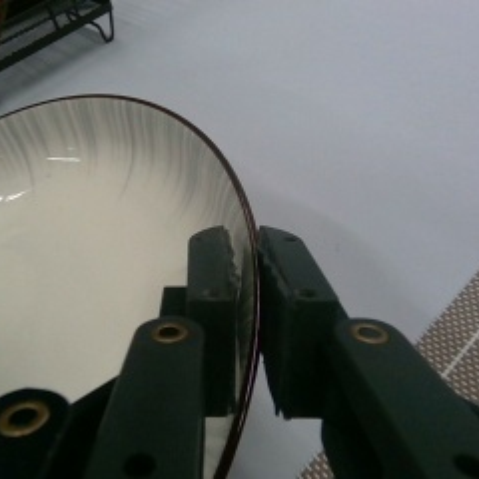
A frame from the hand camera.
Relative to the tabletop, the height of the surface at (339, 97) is 0.0 inches.
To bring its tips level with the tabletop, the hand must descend 2.2 inches.
